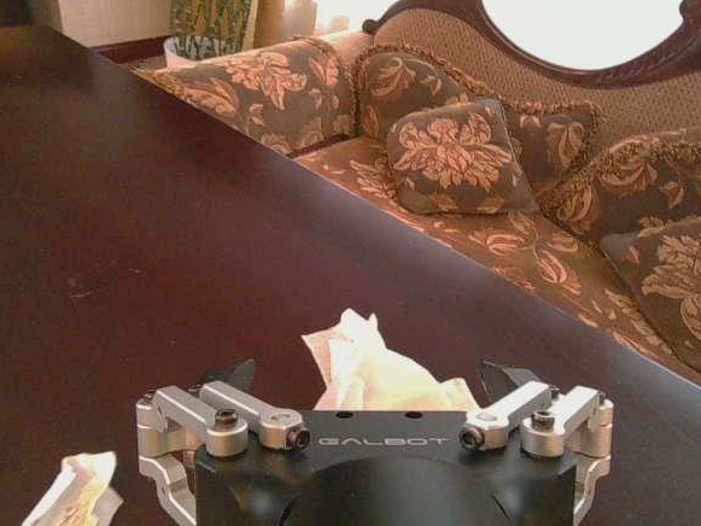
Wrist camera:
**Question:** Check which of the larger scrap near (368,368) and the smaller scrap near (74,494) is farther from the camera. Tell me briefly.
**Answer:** The more distant is the larger scrap.

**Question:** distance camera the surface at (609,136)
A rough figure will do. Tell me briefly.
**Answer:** The depth is 123 centimeters.

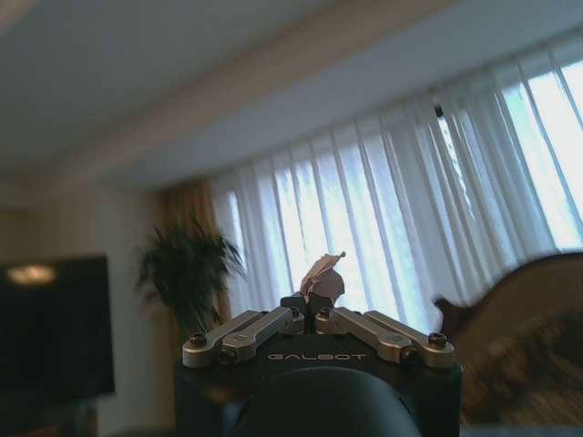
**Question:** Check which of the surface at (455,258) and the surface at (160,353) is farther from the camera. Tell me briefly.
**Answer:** The more distant is the surface at (160,353).

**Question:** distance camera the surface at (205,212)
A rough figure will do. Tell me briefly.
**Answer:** The depth is 309 centimeters.

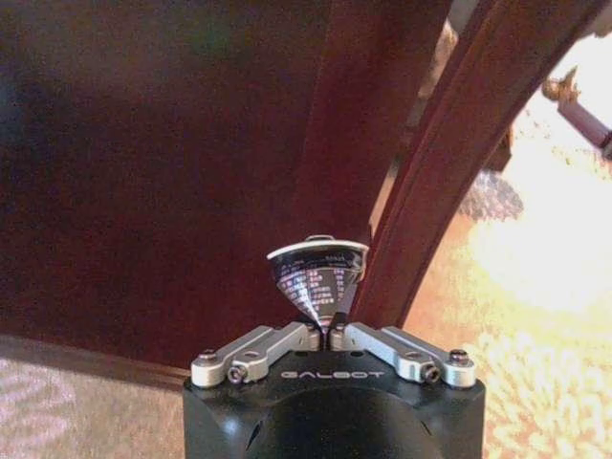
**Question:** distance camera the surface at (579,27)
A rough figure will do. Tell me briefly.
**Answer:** The depth is 26 centimeters.

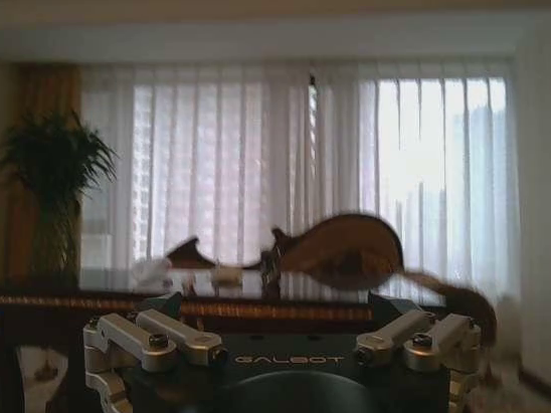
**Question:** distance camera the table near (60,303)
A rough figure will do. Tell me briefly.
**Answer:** The depth is 94 centimeters.

